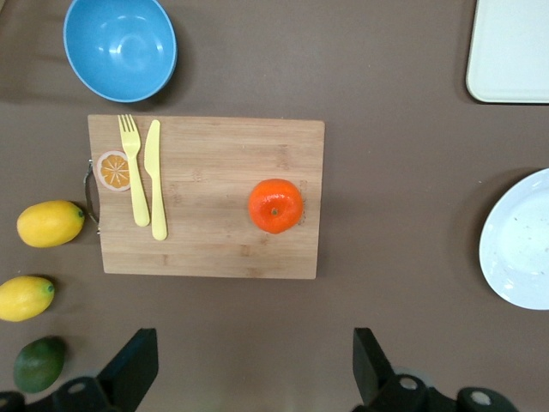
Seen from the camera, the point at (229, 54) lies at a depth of 0.448 m.
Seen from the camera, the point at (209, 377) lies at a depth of 0.569 m.
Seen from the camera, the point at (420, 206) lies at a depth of 0.499 m.
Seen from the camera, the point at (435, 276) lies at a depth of 0.526 m.
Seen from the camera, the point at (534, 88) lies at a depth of 0.456 m.
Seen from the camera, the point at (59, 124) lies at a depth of 0.468 m.
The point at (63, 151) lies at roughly 0.477 m from the camera.
